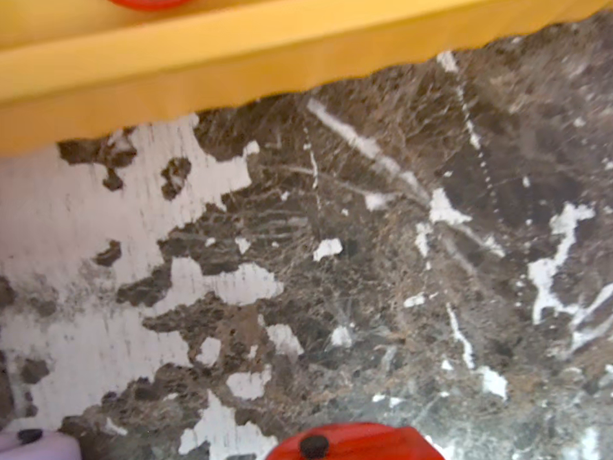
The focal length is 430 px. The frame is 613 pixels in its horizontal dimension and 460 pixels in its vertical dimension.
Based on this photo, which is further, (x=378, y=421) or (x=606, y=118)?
(x=606, y=118)

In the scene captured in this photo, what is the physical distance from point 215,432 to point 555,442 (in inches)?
5.16

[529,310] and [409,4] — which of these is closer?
[409,4]

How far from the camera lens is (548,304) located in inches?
6.46

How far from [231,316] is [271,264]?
0.022 m

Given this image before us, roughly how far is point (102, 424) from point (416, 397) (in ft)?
0.356

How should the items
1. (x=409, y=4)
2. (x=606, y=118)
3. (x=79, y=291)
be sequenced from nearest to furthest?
1. (x=409, y=4)
2. (x=79, y=291)
3. (x=606, y=118)

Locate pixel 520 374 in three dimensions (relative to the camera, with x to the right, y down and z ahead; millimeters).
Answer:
(85, 53, 160)

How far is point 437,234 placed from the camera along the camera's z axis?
16.4 centimetres

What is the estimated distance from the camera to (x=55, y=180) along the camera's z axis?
6.17 inches

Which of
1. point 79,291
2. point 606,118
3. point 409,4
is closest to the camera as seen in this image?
point 409,4

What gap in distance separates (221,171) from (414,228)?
73 millimetres

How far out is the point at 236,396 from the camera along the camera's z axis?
0.152m

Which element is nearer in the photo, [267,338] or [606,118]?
[267,338]

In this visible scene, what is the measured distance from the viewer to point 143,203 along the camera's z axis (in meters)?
0.158

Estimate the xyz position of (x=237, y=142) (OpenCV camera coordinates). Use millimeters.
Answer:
(-23, -29, 163)

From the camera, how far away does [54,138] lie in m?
0.142

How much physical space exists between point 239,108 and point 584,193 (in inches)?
5.54

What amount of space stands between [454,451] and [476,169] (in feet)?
0.337

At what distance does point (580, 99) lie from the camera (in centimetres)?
17.6

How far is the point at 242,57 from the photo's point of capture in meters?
0.096

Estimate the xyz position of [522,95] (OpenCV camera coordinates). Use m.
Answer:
(0.088, -0.051, 0.174)

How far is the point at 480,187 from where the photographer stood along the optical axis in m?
0.168
